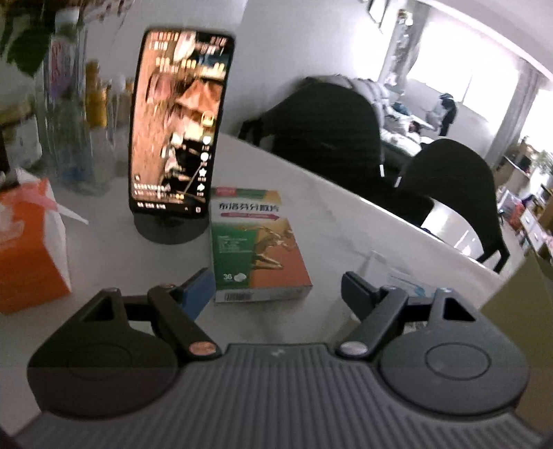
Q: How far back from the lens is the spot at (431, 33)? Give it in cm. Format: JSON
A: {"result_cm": 285.6}
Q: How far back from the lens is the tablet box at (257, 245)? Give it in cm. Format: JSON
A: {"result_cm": 24.2}
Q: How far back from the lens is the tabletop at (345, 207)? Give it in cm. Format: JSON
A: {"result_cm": 37.4}
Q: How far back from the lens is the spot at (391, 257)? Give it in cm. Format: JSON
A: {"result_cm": 30.7}
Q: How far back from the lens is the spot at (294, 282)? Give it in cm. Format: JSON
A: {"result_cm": 21.8}
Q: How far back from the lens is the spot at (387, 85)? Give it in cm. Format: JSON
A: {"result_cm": 321.8}
